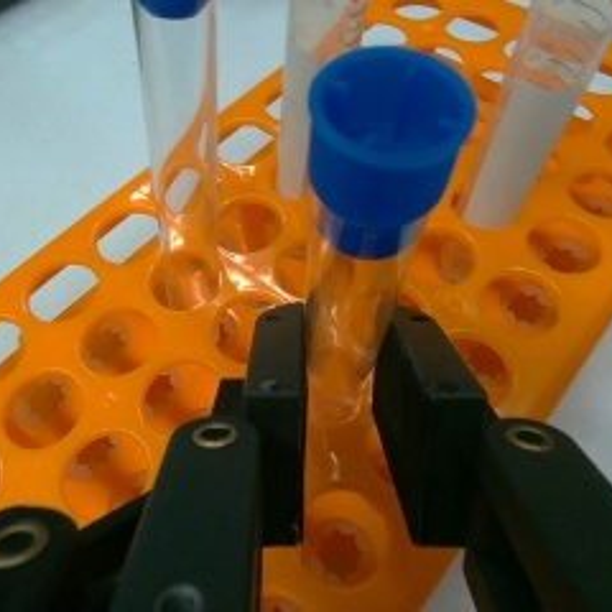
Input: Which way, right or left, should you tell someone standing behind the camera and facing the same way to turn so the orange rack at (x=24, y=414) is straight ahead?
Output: left
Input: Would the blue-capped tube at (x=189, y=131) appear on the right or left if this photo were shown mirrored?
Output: right
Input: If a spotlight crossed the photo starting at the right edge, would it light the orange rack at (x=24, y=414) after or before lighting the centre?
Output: after
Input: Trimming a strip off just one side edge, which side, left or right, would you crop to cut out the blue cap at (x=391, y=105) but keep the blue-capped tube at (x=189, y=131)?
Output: right
